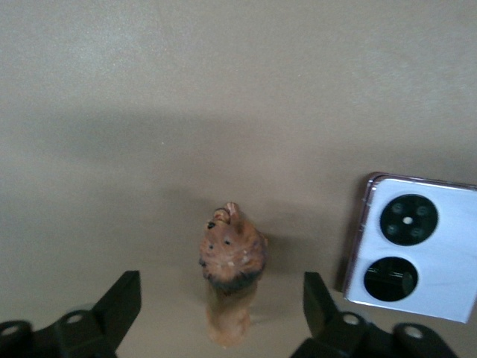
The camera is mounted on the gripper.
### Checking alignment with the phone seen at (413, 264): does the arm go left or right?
Right

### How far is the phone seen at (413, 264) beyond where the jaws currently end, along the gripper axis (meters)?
0.007 meters

